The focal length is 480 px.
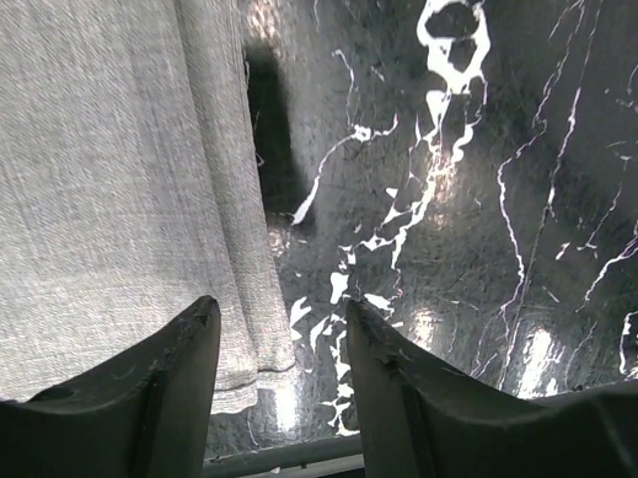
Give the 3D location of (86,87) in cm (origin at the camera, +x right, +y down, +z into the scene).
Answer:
(-6.6, -4.3, 13.4)

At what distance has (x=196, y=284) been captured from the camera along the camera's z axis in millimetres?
172

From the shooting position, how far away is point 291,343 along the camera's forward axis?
197 millimetres

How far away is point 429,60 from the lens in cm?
15.7

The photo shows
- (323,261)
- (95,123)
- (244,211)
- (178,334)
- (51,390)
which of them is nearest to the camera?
(51,390)

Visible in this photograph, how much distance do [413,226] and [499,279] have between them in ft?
0.172

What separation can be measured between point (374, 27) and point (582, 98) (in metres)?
0.085

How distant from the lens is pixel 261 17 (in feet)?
0.455

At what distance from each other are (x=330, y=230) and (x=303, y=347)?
5.4 cm

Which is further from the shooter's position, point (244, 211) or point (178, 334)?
point (244, 211)

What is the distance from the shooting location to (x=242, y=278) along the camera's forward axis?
0.571 feet

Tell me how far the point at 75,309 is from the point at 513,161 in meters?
0.169

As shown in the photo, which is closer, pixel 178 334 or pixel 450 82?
pixel 178 334

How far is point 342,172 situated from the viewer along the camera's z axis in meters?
0.167

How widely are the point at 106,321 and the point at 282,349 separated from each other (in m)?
0.070

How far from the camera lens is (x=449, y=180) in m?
0.179

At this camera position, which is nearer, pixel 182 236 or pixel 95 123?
pixel 95 123

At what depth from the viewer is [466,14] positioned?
153 mm

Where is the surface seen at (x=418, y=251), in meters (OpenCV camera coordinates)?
(0.039, 0.005, 0.191)

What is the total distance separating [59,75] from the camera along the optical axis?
0.428 feet

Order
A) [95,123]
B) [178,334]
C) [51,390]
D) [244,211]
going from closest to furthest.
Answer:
[51,390]
[178,334]
[95,123]
[244,211]

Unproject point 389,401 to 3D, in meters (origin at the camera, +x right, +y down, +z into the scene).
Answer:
(0.014, 0.032, 0.093)

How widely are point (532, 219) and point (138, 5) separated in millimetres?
162
